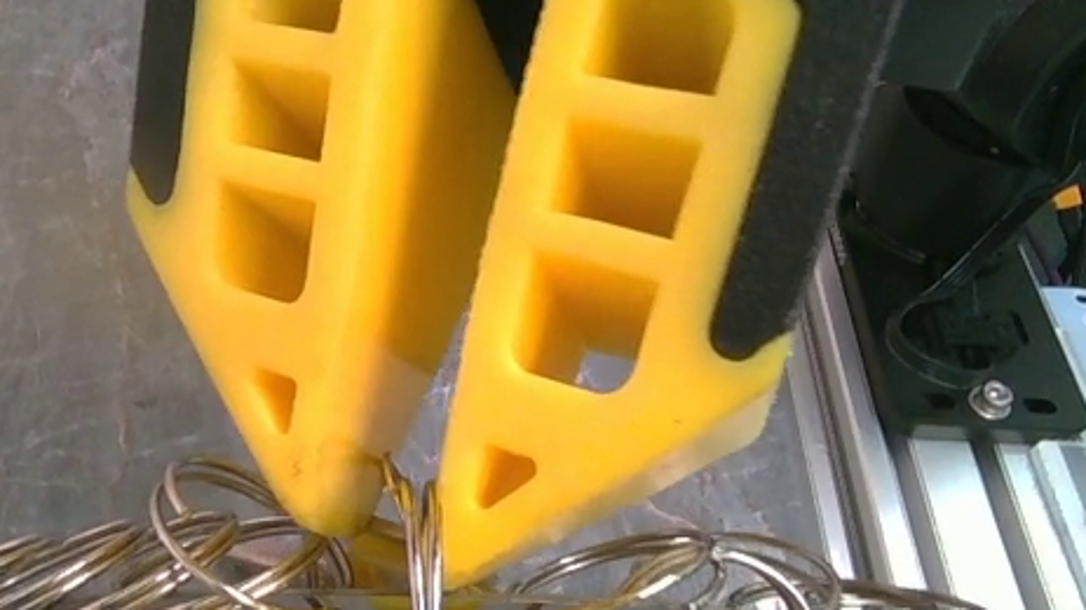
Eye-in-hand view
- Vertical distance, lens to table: 28.3 cm.
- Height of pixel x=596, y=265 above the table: 22.6 cm.
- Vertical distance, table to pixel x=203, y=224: 21.8 cm.
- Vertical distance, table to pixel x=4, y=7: 0.0 cm.
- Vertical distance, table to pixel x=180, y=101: 22.5 cm.
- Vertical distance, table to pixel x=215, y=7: 23.2 cm.
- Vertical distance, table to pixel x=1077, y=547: 0.0 cm.
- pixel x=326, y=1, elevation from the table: 23.0 cm.
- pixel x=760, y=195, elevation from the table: 23.3 cm.
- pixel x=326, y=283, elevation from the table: 21.8 cm.
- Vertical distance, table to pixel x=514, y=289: 22.3 cm.
